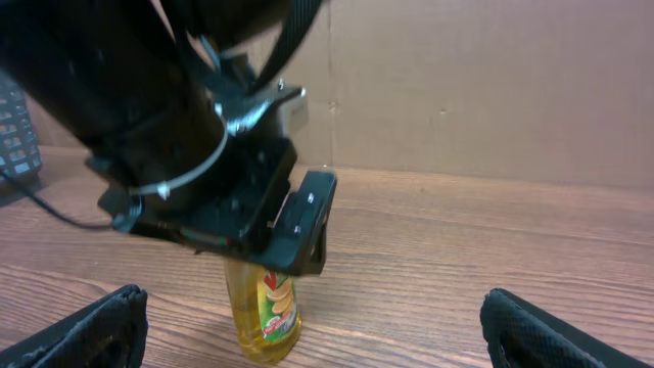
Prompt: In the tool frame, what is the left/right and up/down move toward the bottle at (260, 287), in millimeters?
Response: Left 48 millimeters, down 101 millimeters.

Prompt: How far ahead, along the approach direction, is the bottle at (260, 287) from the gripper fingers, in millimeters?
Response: 118 millimeters.

